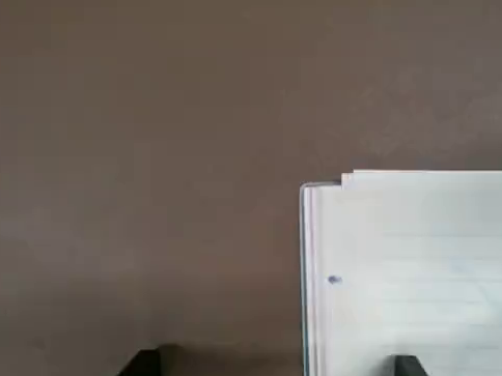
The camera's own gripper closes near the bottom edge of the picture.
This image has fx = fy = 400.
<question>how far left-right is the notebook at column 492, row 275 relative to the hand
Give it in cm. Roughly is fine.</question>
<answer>right 8 centimetres</answer>
